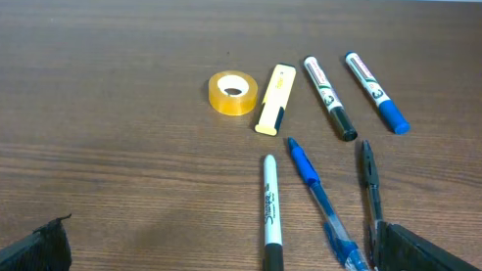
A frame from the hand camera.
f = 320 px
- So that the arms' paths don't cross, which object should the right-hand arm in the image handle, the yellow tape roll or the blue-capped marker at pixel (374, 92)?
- The blue-capped marker
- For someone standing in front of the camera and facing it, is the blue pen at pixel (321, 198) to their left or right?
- Left
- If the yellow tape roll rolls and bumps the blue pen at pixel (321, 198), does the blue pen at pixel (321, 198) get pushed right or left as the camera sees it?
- Right
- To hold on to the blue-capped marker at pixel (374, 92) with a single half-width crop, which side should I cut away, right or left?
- Left
